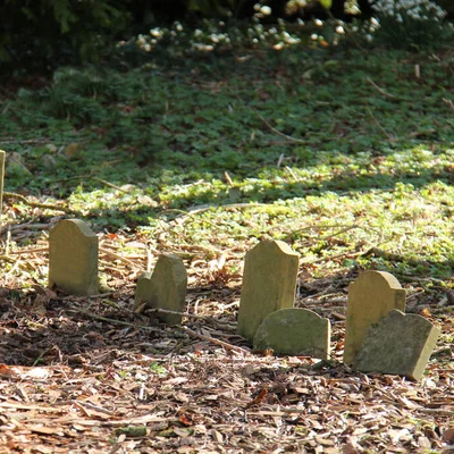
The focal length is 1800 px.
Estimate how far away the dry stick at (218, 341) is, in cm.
853.9
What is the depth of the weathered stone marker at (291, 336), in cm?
833.6
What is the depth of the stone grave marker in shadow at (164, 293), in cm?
933.6
